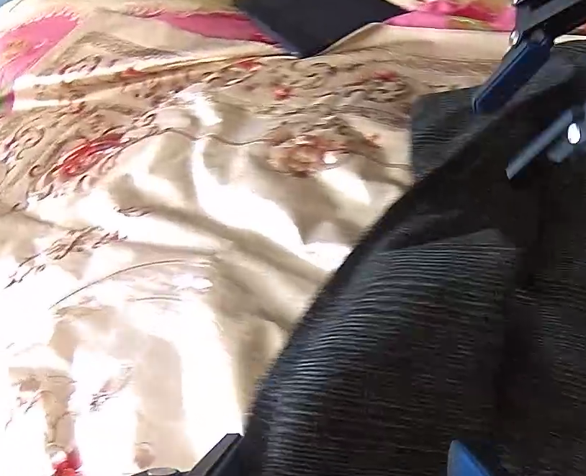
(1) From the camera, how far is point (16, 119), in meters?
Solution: around 0.710 m
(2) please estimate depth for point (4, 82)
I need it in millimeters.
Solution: around 756 mm
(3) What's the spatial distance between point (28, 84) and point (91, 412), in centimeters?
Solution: around 60.2 cm
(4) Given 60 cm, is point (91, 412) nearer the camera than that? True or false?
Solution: true
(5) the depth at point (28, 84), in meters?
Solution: around 0.718 m
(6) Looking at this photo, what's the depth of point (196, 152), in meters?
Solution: around 0.513 m
